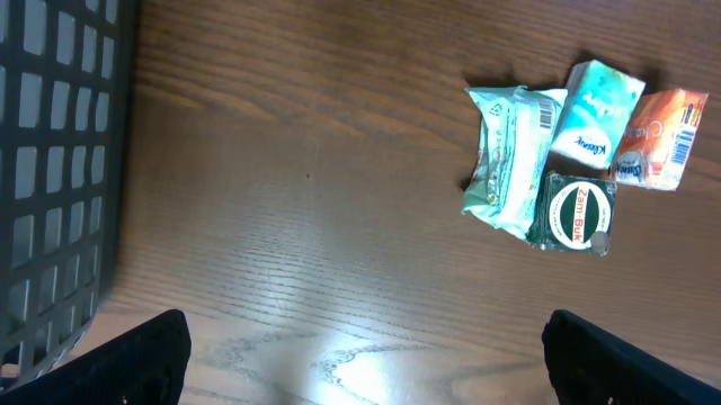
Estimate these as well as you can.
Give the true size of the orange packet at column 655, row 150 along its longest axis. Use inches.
It measures roughly 2.9 in.
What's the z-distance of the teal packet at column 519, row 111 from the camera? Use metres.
Approximately 0.279 m.
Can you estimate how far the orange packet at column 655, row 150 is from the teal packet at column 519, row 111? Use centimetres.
About 10.8 cm, straight-line.
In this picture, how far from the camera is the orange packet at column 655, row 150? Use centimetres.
It's 27.8 cm away.
